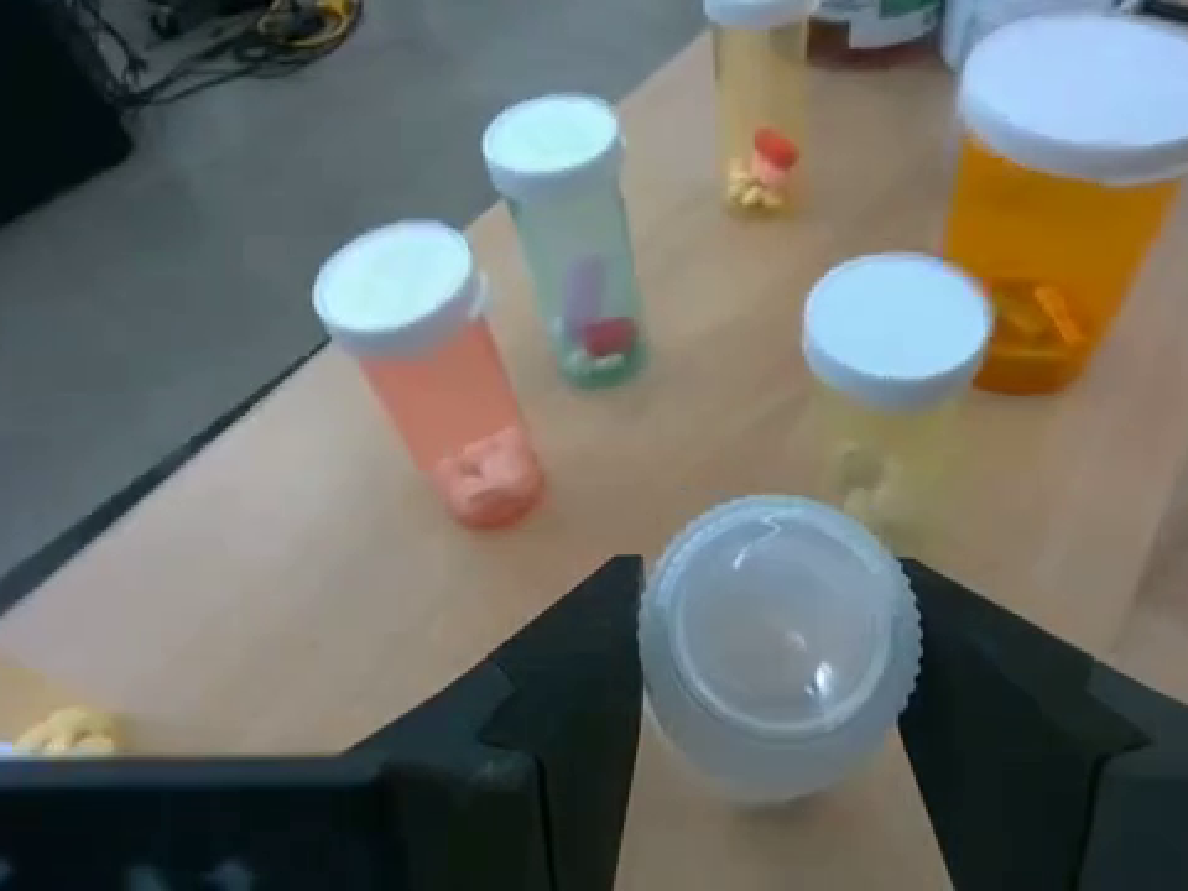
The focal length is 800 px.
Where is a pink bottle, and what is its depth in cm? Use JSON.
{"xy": [436, 372], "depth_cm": 14.0}
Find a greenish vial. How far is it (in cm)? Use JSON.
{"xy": [572, 241], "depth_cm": 16.5}
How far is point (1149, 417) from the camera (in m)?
0.179
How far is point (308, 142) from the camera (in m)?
2.109
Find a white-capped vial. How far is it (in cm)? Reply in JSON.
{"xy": [894, 367], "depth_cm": 11.5}
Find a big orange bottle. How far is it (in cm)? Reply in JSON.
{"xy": [1072, 201], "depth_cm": 14.8}
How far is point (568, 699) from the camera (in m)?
0.067
